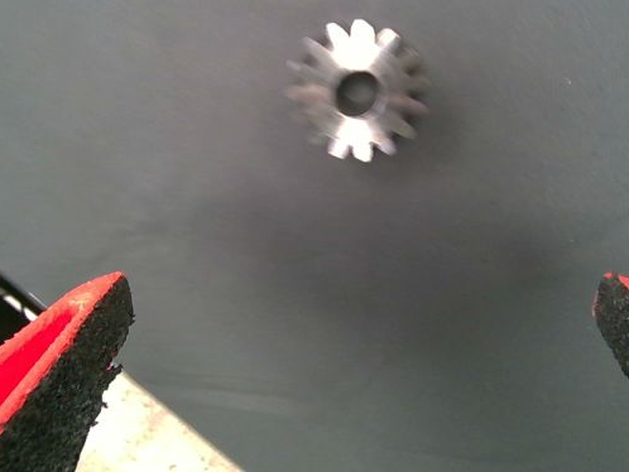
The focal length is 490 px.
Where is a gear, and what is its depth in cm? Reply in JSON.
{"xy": [361, 77], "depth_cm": 15.0}
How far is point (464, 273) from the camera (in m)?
0.189
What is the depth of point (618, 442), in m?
0.205
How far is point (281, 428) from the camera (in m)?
0.227
